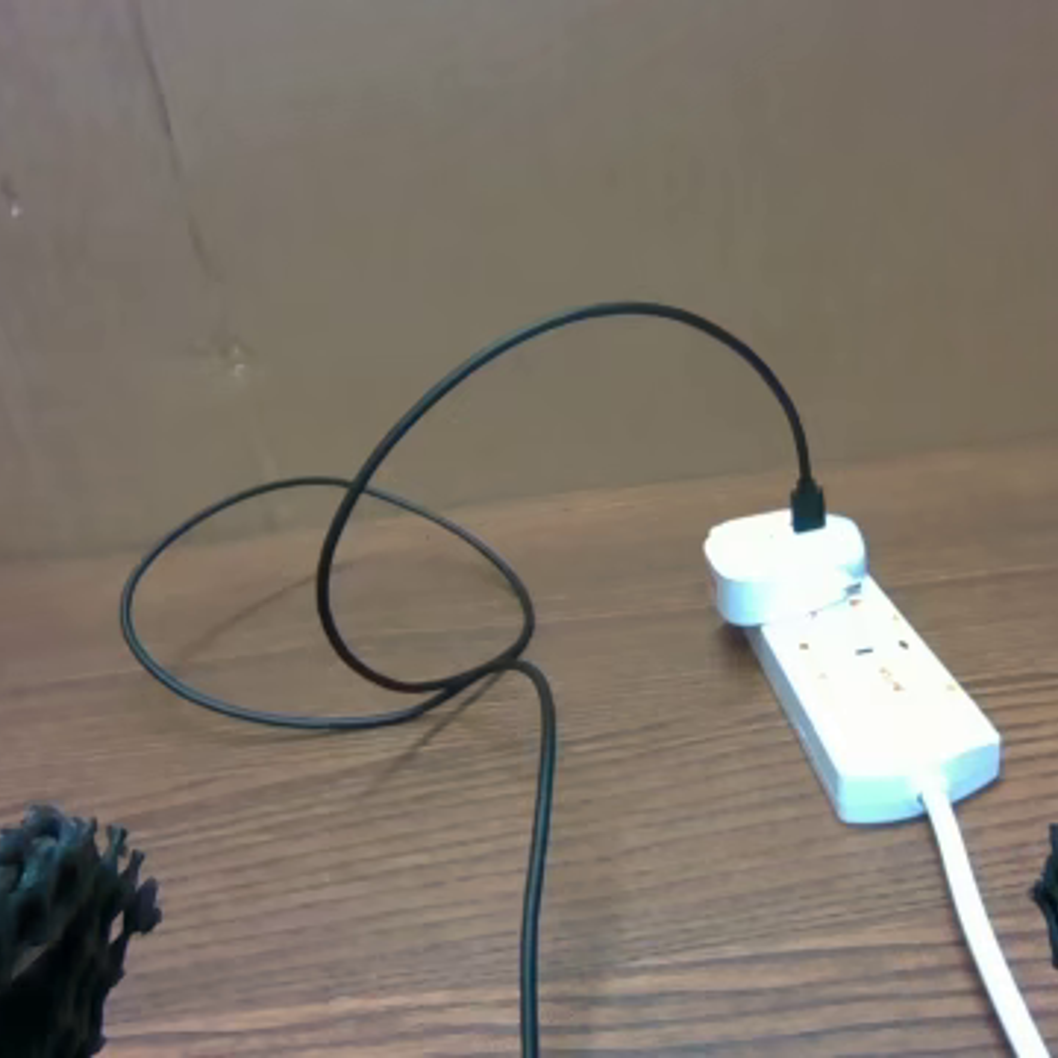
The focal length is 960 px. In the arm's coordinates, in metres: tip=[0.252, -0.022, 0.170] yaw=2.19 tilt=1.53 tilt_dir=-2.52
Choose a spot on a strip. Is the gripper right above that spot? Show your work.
Strip: pixel (859, 677)
Spot straight below the gripper: below the image
Error right in the image ≈ 0.085 m
Error up in the image ≈ 0.245 m
Image right, in the arm's axes = (cos(yaw), sin(yaw)) = (cos(2.19), sin(2.19)) = (-0.580, 0.814)
Image up, in the arm's axes = (-sin(yaw), cos(yaw)) = (-0.814, -0.580)
Move = error right · image right + error up · image up = 0.085 · (-0.580, 0.814) + 0.245 · (-0.814, -0.580) = (-0.249, -0.073) m
Target = tip + move = (0.252, -0.022) + (-0.249, -0.073) = (0.003, -0.095) m
Distance to move = √((-0.249)² + (-0.073)²) = 0.259 m
Lined up (within 0.02 m)? 0.259 ≥ 0.02, so no
